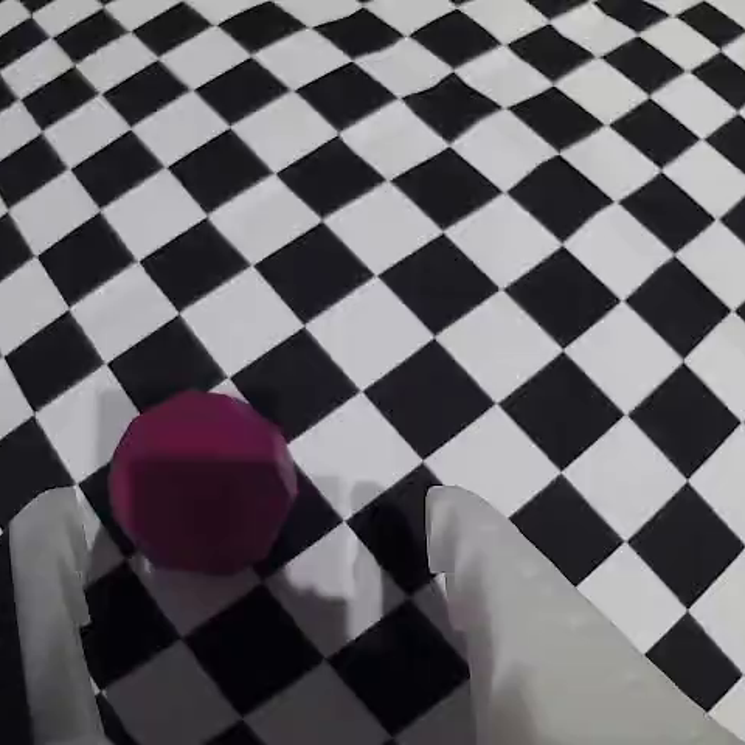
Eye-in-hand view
Before I do anything, I need to know how wide the pink faceted ball is. Tell me briefly.
=> Around 1.3 inches, I'd say.
Give me the depth of the pink faceted ball. Tell me briefly.
=> 5.6 inches or so.
